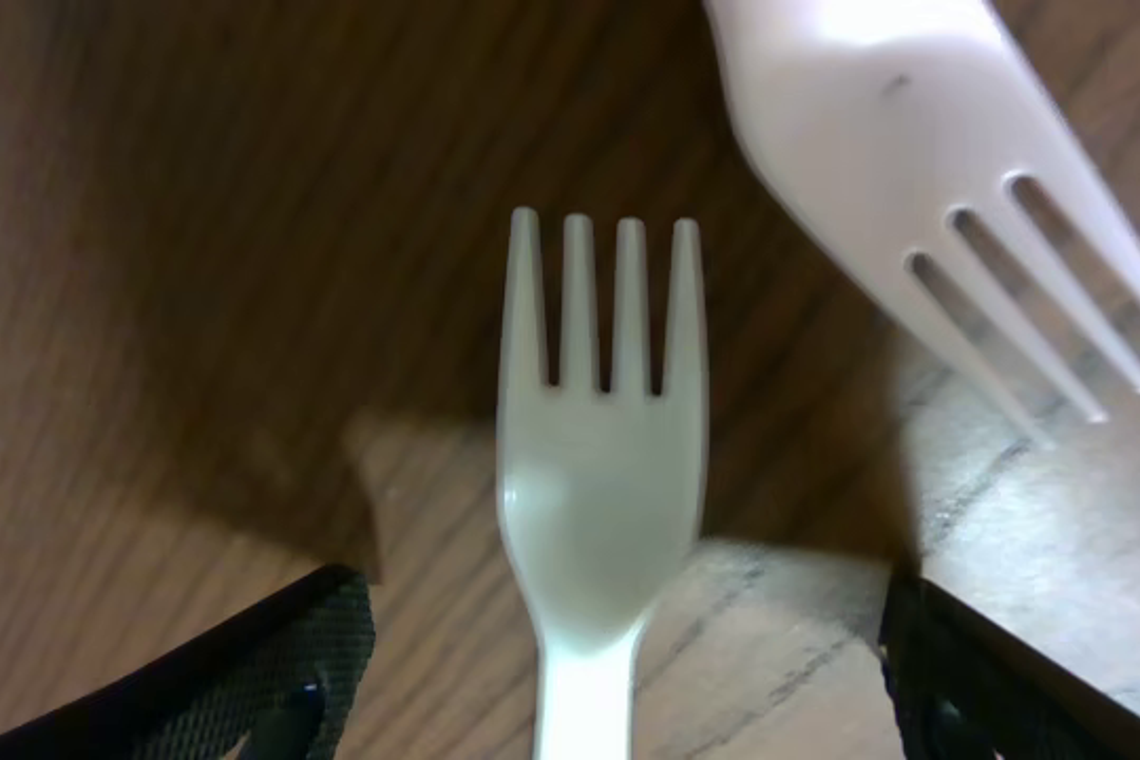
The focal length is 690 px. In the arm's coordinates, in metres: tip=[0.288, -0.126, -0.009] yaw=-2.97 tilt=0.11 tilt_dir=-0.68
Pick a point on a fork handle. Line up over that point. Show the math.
Fork handle: pixel (583, 676)
Going straight down, the gripper lands at: (624, 607)
Gap right in the picture ≈ -0.006 m
Gap up in the picture ≈ -0.013 m
Picture right, in the arm's axes = (cos(yaw), sin(yaw)) = (cos(-2.97), sin(-2.97)) = (-0.985, -0.171)
Picture up, in the arm's axes = (-sin(yaw), cos(yaw)) = (0.171, -0.985)
Move = gap right × picture right + gap up × picture up = -0.006 × (-0.985, -0.171) + (-0.013) × (0.171, -0.985) = (0.004, 0.014) m
Target = tip + move = (0.288, -0.126) + (0.004, 0.014) = (0.292, -0.112) m
Distance to move = √(0.004² + 0.014²) = 0.015 m
Already lined up (within 0.02 m)? 0.015 < 0.02, so yes
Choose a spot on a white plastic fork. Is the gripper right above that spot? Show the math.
White plastic fork: pixel (894, 112)
Going straight down, the gripper lands at: (624, 607)
Gap right in the picture ≈ 0.028 m
Gap up in the picture ≈ 0.066 m
Picture right, in the arm's axes = (cos(yaw), sin(yaw)) = (cos(-2.97), sin(-2.97)) = (-0.985, -0.171)
Picture up, in the arm's axes = (-sin(yaw), cos(yaw)) = (0.171, -0.985)
Move = gap right × picture right + gap up × picture up = 0.028 × (-0.985, -0.171) + 0.066 × (0.171, -0.985) = (-0.016, -0.070) m
Target = tip + move = (0.288, -0.126) + (-0.016, -0.070) = (0.272, -0.196) m
Distance to move = √((-0.016)² + (-0.070)²) = 0.072 m
Lined up (within 0.02 m)? 0.072 ≥ 0.02, so no
